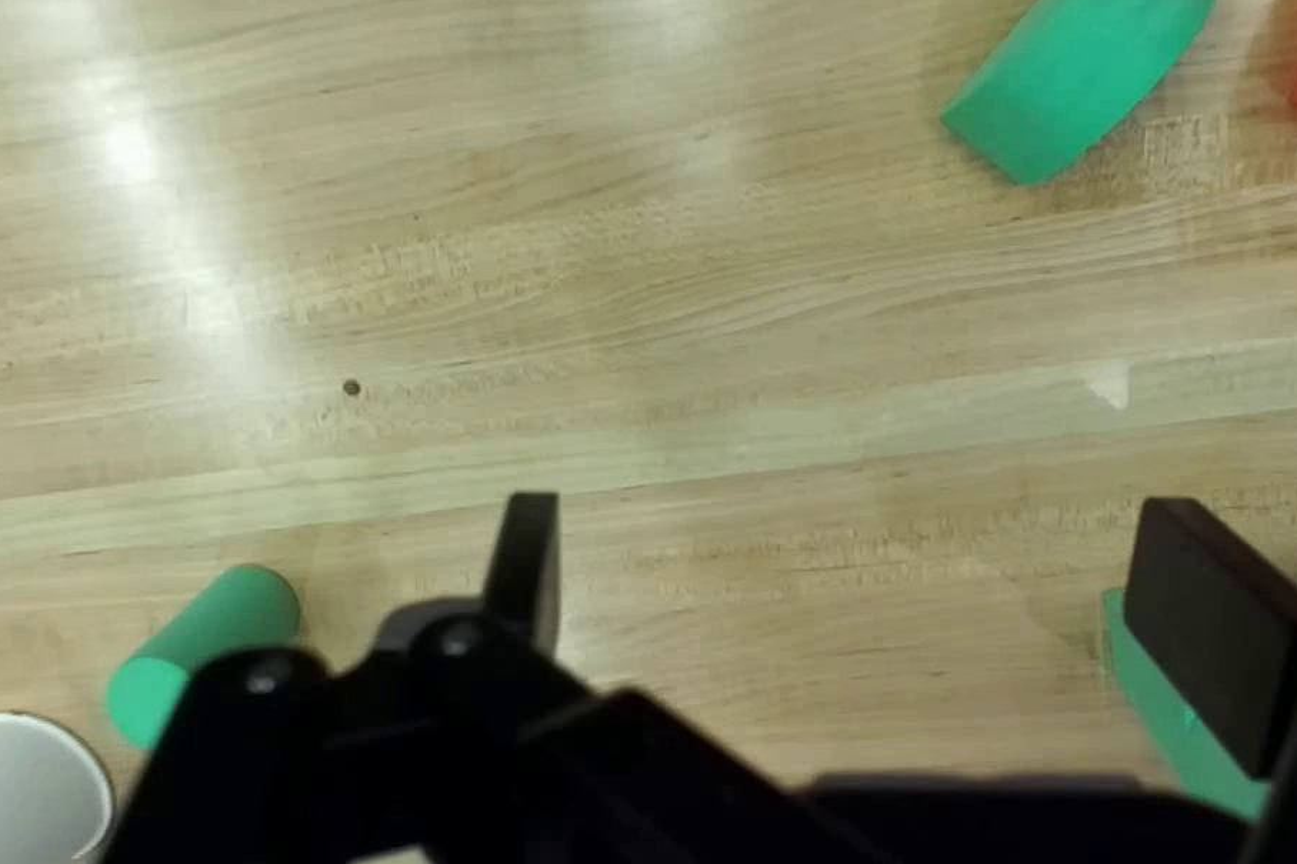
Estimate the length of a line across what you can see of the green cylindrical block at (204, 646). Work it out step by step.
Actual span ≈ 8.1 cm
Endpoints: (111, 719), (287, 583)
Span in pixels = sqrt((287 - 111)^2 + (719 - 583)^2) = 222 px
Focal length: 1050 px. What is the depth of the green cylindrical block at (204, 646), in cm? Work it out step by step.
Distance from the camera = focal length * actual span / span in pixels = 1050 * 8.1 / 222 = 38.3 cm
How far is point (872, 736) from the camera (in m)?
0.420
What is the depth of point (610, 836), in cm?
8.5
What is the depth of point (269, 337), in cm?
38.9
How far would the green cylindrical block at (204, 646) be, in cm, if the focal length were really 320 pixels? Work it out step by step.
Distance from the camera = focal length * actual span / span in pixels = 320 * 8.1 / 222 = 11.7 cm
